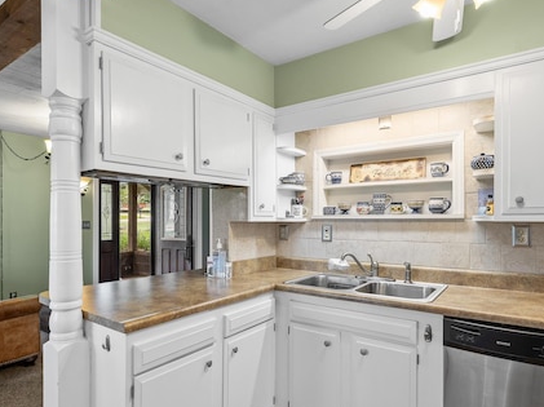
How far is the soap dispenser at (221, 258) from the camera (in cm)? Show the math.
Opposite edges: (220, 238), (220, 278)
Physical size ≈ 29.3 cm
Apparent size = 278 - 238 = 40 px
Focal length ≈ 370 px
Depth = focal length · physical size / apparent size = 370 · 29.3 / 40 = 271.0 cm
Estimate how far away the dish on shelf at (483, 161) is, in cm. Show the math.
Opposite edges: (470, 162), (494, 162)
Physical size ≈ 15.0 cm
Apparent size = 494 - 470 = 24 px
Depth = focal length · physical size / apparent size = 370 · 15.0 / 24 = 231.2 cm
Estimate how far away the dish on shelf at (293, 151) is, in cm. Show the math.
Opposite edges: (276, 149), (306, 153)
Physical size ≈ 25.8 cm
Apparent size = √((306 - 276)² + (153 - 149)²) = 30 px
Depth = focal length · physical size / apparent size = 370 · 25.8 / 30 = 318.2 cm
